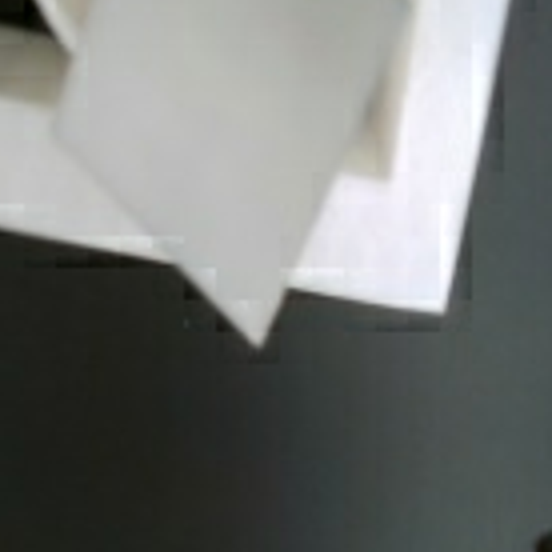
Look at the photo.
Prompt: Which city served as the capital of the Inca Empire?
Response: Cusco served as the capital of the Inca Empire.

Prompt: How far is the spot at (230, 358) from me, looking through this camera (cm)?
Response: 20.6 centimetres.

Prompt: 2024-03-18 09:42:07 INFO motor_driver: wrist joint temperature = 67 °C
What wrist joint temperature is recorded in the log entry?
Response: The recorded wrist joint temperature is 67 °C.

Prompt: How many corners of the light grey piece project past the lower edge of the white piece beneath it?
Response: One corner.

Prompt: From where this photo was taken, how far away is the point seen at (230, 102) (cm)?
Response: 8.5 centimetres.

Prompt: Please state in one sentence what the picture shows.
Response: The picture shows a blurry view of overlapping pale, flat, sheet-like pieces against a plain dark grey surface.

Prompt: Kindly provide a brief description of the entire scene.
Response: Several pale, flat pieces overlap in the upper part of the image, with a light grey one lying across a brighter white one. The lower part is a plain dark surface that becomes somewhat lighter towards the right. The image is blurred, and a small black shape is partly visible in the bottom right corner.

